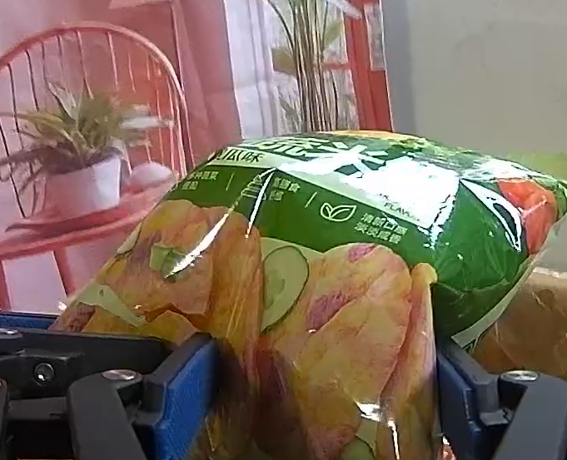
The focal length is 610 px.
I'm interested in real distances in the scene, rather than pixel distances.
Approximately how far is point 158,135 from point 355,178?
0.999 meters

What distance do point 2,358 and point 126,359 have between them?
3.1 centimetres

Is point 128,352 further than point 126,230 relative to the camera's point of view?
No

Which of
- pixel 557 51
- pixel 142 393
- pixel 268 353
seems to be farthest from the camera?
pixel 557 51

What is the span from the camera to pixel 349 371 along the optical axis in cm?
12.6

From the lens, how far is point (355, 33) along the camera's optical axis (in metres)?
1.279

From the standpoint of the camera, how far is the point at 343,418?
0.123 metres

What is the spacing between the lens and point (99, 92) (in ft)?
3.369

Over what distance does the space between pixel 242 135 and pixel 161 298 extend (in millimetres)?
1072

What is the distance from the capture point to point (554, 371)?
0.276 meters

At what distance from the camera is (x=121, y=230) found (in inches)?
44.22

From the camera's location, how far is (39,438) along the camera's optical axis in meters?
0.085

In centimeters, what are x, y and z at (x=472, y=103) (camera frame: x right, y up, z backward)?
(46.6, 31.1, -147.8)

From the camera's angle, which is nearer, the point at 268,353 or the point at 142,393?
the point at 142,393

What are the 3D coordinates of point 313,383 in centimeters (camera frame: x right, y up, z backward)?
(0.6, -3.2, -12.8)

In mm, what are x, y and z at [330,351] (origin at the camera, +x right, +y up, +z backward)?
(10, -26, -130)

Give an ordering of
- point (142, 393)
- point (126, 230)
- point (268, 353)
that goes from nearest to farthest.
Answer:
point (142, 393) < point (268, 353) < point (126, 230)

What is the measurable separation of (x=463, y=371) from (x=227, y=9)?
1096 mm

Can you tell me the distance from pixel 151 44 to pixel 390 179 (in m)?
0.981

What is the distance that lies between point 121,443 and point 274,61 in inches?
46.30

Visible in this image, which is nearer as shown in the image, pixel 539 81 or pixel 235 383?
pixel 235 383

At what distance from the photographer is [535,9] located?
129.8cm

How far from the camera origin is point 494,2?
134.4 centimetres
